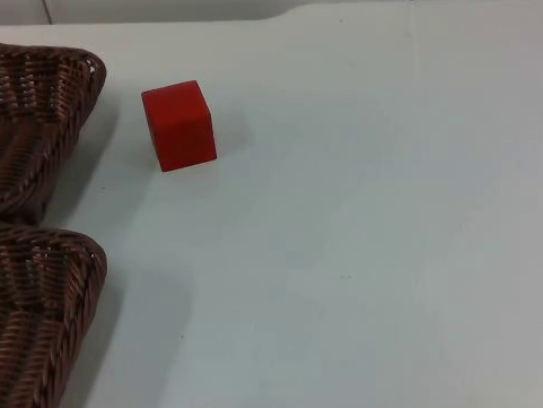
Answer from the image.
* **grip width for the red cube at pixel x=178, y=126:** 5.1 cm
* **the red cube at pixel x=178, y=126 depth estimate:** 55.3 cm
